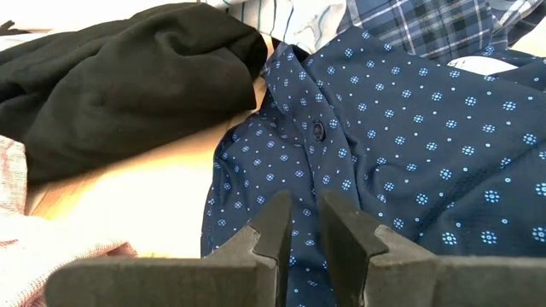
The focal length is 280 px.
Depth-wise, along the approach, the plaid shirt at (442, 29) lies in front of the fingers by 9.5 cm.
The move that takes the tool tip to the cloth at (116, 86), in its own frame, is 11.9 cm to the left, 3.3 cm up and 9.4 cm forward.
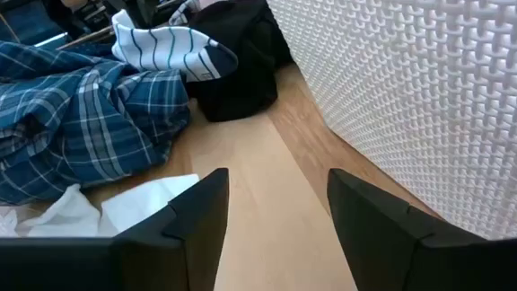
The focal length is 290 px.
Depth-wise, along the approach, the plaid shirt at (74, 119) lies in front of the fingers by 14.3 cm.
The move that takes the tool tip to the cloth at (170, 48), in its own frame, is 10.3 cm to the left, 3.4 cm up and 23.7 cm forward.
